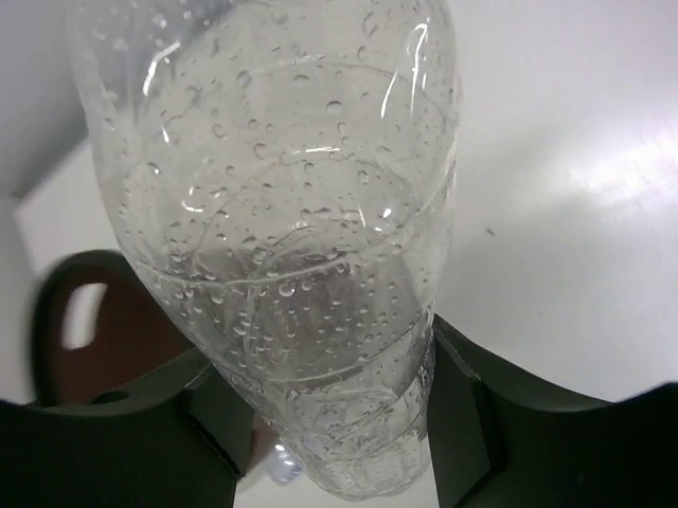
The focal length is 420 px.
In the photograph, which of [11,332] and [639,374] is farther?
[11,332]

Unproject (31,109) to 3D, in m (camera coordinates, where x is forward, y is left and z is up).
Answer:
(0.628, 0.481, 0.229)

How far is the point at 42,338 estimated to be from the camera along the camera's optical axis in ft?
1.02

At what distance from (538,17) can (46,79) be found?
634mm

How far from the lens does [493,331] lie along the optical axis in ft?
1.25

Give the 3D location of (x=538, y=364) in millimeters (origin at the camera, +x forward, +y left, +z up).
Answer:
(366, -170, -93)

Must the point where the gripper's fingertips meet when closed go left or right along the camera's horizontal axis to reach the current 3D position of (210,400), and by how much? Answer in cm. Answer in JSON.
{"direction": "left", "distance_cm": 2.6}

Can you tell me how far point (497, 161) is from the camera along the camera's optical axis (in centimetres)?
36.5

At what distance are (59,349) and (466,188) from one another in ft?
1.20

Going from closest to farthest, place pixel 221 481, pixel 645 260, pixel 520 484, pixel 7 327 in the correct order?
pixel 520 484 → pixel 221 481 → pixel 645 260 → pixel 7 327

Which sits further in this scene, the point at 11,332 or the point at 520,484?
the point at 11,332

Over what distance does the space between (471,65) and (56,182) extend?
679 millimetres

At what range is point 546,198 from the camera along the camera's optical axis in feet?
1.15

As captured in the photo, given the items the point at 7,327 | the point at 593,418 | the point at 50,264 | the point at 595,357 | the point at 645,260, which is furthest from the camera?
the point at 7,327

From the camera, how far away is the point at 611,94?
320 mm

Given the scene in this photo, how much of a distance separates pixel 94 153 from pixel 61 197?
0.12 meters

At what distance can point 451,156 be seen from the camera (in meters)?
0.38

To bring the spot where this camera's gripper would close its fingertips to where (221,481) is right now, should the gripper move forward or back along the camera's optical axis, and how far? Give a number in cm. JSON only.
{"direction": "back", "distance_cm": 5.4}

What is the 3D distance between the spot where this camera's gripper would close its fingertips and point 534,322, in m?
0.28

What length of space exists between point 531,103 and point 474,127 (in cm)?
4.9

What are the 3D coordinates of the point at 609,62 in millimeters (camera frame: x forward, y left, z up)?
(318, -203, 152)

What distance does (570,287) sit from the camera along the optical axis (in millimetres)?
348

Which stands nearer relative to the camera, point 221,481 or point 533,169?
point 221,481

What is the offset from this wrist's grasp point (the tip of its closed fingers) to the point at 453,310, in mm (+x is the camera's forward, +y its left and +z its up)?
(248, -105, -27)

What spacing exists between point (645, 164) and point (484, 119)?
12.9 centimetres

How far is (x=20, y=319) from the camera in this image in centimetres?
81.6

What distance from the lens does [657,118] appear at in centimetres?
30.8
